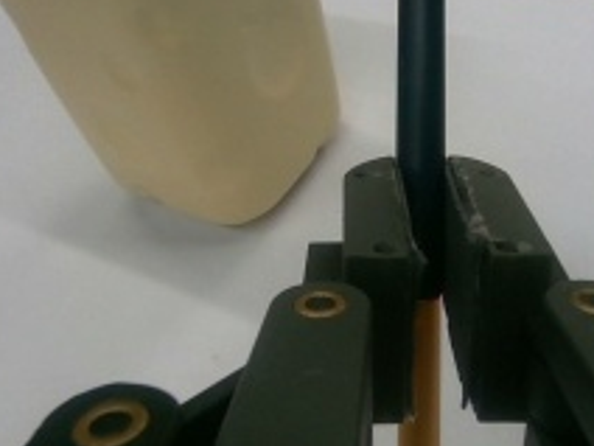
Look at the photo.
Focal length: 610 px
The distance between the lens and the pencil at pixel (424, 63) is 8.4cm.
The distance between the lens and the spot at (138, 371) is 21.5cm.
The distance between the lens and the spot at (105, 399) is 6.5cm.
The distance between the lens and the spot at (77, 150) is 31.1cm.
